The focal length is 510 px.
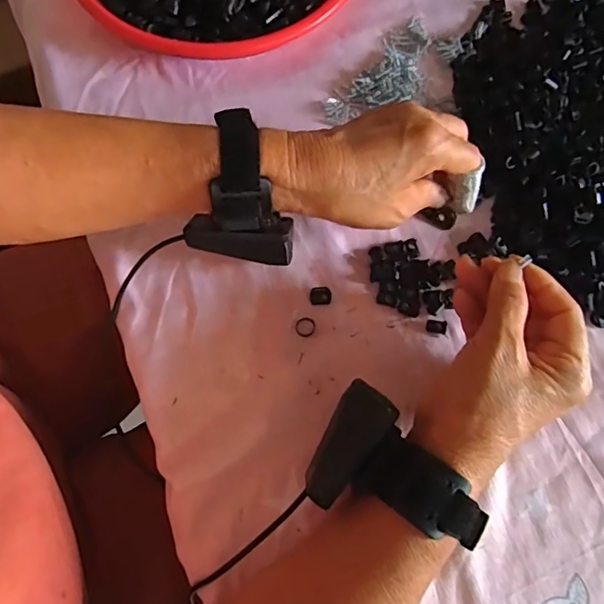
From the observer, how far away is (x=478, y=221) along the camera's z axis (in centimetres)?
38.8

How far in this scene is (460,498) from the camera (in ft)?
0.874

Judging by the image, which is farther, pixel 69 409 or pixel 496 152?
pixel 69 409

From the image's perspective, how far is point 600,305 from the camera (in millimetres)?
362

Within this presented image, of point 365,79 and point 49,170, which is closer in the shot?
point 49,170

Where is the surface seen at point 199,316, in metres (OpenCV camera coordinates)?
(-0.072, 0.010, 0.362)

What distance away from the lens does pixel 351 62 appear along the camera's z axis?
42.4cm

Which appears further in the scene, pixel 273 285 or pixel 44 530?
pixel 273 285

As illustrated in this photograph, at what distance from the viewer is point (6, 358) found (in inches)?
15.78

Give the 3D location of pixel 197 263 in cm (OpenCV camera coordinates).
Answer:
(-7.5, -2.8, 37.1)

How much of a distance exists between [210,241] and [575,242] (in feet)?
0.831

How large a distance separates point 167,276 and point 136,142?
10.7 centimetres

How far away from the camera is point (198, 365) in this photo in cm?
35.2

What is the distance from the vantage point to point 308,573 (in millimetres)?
286

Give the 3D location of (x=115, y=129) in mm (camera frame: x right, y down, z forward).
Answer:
(-105, -98, 289)

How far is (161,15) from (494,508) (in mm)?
435

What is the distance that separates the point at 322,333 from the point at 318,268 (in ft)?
0.159

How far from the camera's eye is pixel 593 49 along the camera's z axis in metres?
0.412

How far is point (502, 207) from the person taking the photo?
1.260 feet

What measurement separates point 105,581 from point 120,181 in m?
0.293

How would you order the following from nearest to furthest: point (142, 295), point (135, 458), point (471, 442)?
1. point (471, 442)
2. point (142, 295)
3. point (135, 458)

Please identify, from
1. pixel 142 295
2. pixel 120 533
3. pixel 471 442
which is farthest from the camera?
pixel 120 533

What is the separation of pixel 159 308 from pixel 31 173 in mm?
124
